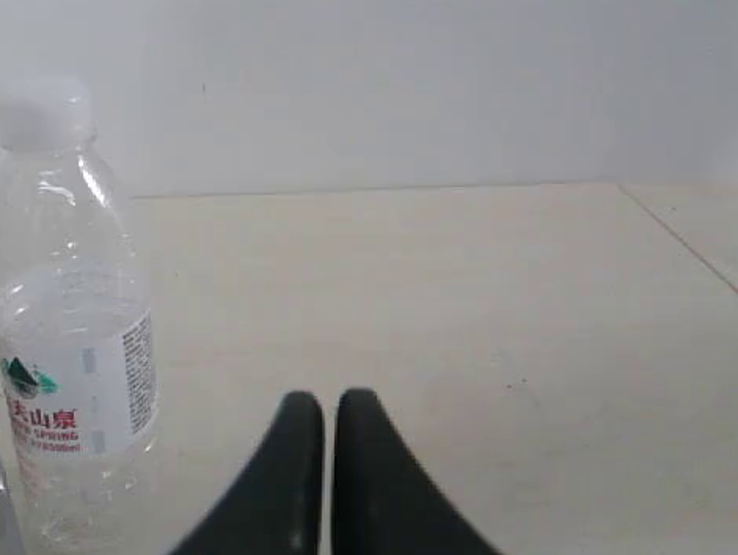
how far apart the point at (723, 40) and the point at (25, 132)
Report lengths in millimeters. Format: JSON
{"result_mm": 616}
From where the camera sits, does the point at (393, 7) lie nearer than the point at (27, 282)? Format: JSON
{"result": false}
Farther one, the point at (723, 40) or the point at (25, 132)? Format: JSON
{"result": "point at (723, 40)"}
